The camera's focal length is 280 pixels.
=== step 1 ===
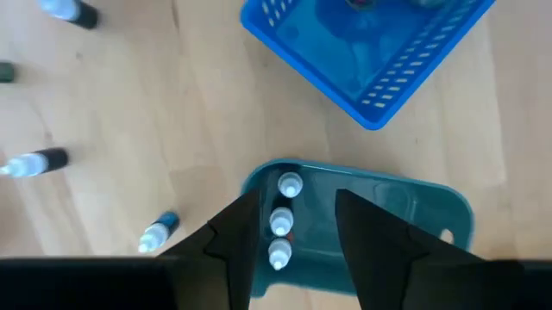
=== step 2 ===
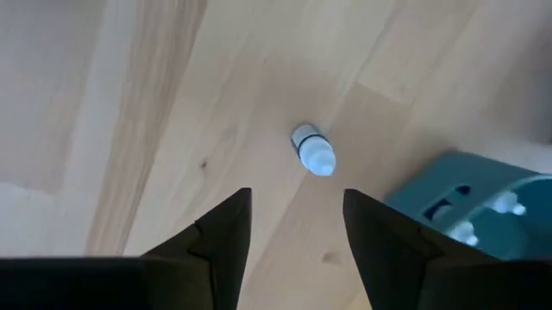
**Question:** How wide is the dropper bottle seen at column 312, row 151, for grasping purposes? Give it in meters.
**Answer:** About 0.018 m.

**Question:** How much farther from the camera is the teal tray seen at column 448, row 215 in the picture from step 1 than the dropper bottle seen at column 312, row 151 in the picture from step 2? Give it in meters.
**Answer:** 0.057 m.

